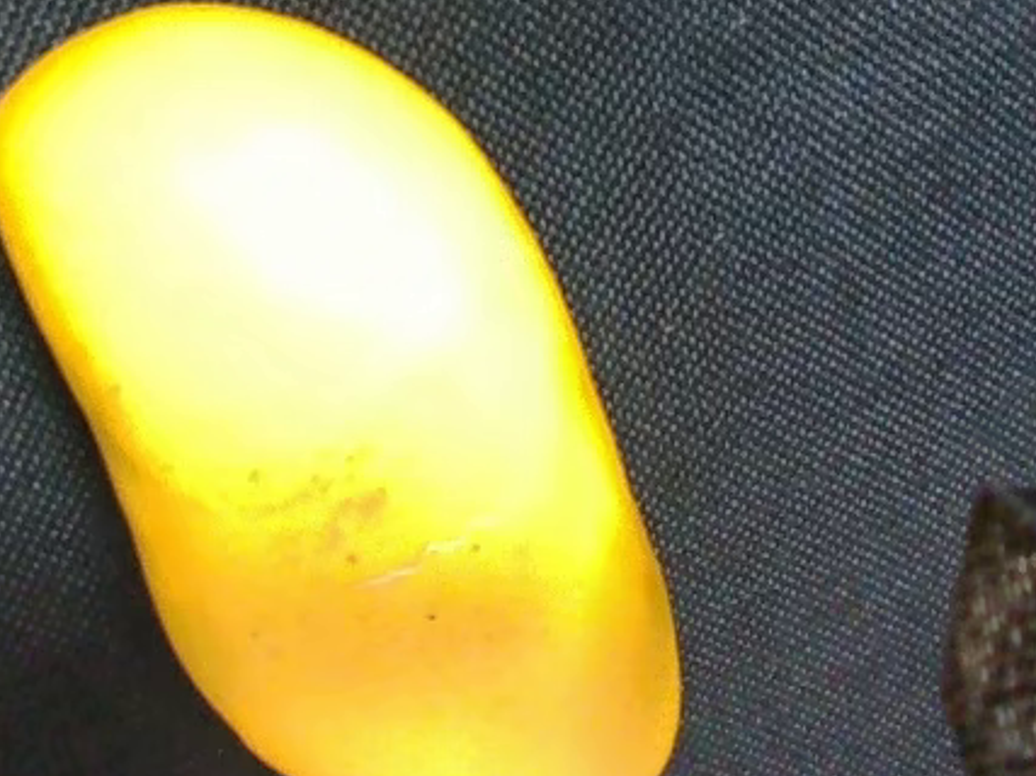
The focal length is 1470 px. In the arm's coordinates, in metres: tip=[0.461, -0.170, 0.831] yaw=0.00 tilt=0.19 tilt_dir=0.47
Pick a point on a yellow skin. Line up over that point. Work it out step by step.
Yellow skin: pixel (287, 284)
Going straight down, the gripper lands at: (303, 403)
Offset right in the image ≈ -0.001 m
Offset up in the image ≈ 0.012 m
Image right, in the arm's axes = (cos(yaw), sin(yaw)) = (cos(0.00), sin(0.00)) = (1.000, 0.000)
Image up, in the arm's axes = (-sin(yaw), cos(yaw)) = (0.000, 1.000)
Move = offset right × image right + offset up × image up = -0.001 × (1.000, 0.000) + 0.012 × (0.000, 1.000) = (-0.001, 0.012) m
Goal = tip + move = (0.461, -0.170) + (-0.001, 0.012) = (0.460, -0.158) m
Distance to move = √((-0.001)² + 0.012²) = 0.012 m
Lined up before moving (within 0.02 m)? 0.012 < 0.02, so yes
